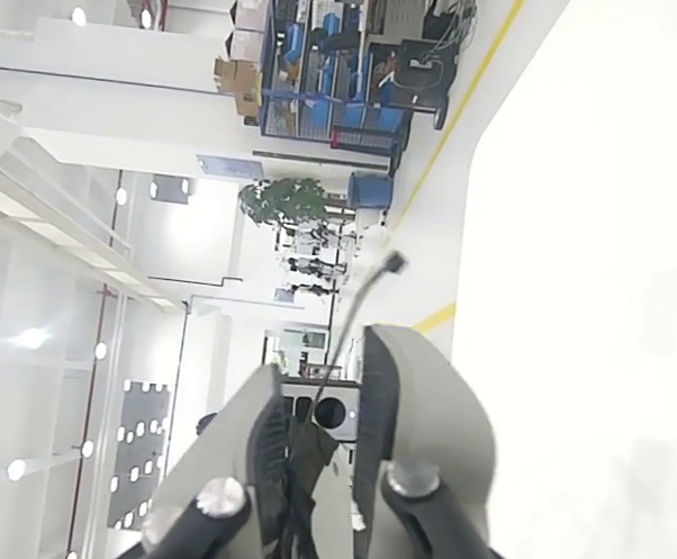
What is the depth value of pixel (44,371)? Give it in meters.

5.57m

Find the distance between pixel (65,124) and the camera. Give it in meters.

4.50m

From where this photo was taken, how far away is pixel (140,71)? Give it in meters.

4.62m

